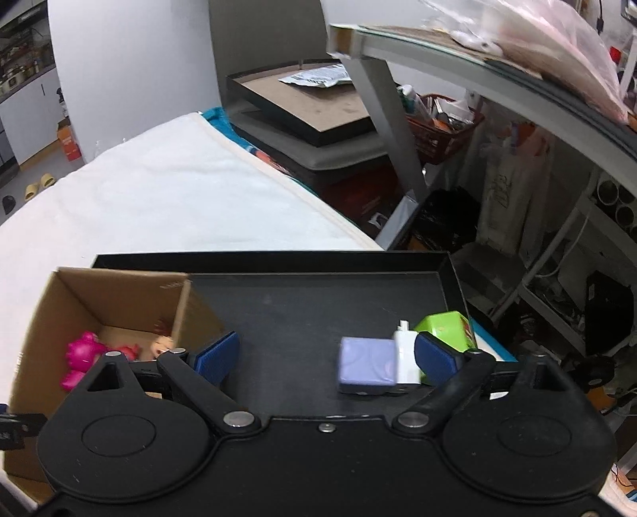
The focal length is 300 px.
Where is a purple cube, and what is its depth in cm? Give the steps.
Position in the image: (366, 361)
Endpoints: (338, 364), (396, 368)
Apparent size = sqrt((396 - 338)^2 + (368 - 364)^2) = 58 px
Real size: about 4.4 cm
Distance = focal length * real size / apparent size = 300 * 4.4 / 58 = 22.8 cm
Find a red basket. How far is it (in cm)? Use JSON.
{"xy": [436, 146], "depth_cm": 47.2}
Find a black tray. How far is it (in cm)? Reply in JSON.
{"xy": [290, 306], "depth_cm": 28.8}
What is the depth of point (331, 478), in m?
0.041
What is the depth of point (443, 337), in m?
0.220
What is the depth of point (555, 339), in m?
0.555
